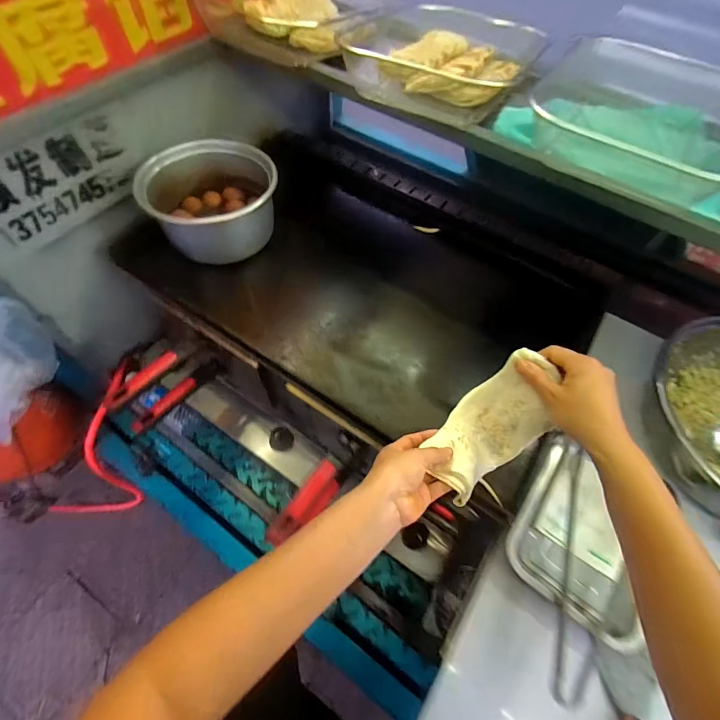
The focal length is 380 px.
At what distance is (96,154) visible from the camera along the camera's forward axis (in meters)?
0.66

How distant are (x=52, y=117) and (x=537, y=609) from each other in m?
0.99

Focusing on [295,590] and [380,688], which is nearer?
[295,590]

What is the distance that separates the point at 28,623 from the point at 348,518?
1432 mm

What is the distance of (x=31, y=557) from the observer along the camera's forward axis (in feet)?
4.11

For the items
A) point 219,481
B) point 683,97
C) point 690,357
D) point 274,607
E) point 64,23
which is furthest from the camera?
point 219,481

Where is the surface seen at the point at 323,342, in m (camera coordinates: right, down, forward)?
(-0.065, -0.031, 0.674)

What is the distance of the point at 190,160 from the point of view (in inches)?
28.24

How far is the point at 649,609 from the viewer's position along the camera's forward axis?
1.020ft

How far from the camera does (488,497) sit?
531 mm

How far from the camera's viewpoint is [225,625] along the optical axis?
0.907 ft

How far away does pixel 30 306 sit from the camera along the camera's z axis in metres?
0.66

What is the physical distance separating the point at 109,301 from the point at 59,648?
1.09 m

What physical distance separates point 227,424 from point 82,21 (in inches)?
28.45

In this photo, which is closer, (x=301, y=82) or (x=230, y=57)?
(x=230, y=57)

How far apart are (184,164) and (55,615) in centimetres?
138.3

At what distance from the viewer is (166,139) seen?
0.75 m

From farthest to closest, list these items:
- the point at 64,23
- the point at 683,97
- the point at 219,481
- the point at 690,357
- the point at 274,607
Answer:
the point at 219,481, the point at 690,357, the point at 683,97, the point at 64,23, the point at 274,607

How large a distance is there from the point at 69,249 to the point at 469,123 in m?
0.73

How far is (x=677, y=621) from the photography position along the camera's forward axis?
0.962ft

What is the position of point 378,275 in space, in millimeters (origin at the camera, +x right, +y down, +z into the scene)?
(39, -176, 787)

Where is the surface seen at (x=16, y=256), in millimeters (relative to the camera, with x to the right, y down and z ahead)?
(-578, -175, 635)
